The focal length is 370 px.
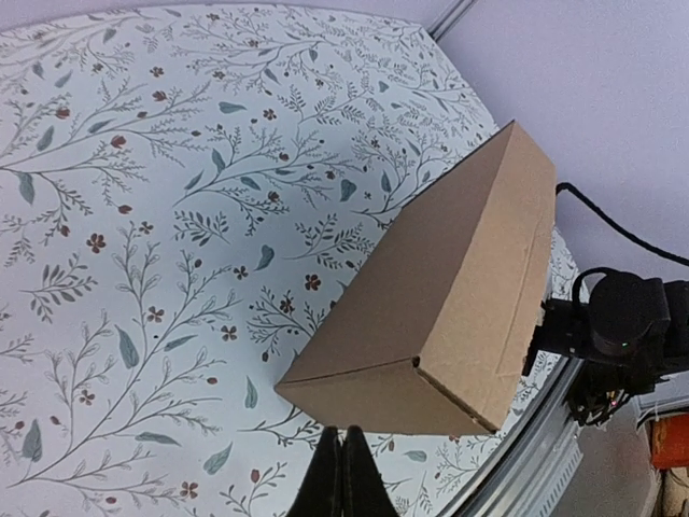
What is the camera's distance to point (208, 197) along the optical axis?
0.323m

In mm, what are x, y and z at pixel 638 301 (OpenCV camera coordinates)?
(228, 36, 216)

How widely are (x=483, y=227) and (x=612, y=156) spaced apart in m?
0.591

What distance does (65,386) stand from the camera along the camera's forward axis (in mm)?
208

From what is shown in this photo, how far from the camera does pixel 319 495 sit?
0.061 metres

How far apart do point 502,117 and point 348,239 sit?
0.563 m

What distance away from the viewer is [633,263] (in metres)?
0.582

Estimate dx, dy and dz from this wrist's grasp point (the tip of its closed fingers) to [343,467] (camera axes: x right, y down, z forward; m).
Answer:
(0.000, -0.004, -0.018)

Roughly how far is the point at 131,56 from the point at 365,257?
0.355 metres

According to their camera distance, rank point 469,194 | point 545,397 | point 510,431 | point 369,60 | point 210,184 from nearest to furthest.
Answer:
point 469,194
point 210,184
point 510,431
point 545,397
point 369,60

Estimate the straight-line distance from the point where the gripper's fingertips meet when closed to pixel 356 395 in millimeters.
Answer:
115

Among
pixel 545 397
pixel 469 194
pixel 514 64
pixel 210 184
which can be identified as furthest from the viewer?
pixel 514 64

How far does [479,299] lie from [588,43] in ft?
2.215

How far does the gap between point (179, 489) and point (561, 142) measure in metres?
0.814

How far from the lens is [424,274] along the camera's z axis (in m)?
0.218

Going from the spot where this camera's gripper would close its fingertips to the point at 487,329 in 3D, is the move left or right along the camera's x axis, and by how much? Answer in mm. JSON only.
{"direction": "right", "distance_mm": 74}

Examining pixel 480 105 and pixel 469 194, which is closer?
pixel 469 194

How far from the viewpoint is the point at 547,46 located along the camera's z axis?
1.907ft

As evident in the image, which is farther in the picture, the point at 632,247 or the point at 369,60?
the point at 632,247

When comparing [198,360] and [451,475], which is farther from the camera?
[451,475]

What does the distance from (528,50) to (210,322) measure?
0.764 metres

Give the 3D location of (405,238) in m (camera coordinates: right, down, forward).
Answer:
(0.056, -0.013, 0.317)

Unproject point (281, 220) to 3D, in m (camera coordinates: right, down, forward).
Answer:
(-0.058, -0.032, 0.351)

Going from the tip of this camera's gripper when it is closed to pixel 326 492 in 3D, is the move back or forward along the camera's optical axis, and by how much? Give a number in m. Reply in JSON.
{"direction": "back", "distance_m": 0.030}

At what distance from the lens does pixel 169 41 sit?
0.365 meters

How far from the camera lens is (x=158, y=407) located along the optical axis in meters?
0.238

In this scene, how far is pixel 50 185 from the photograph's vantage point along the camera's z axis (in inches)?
9.84
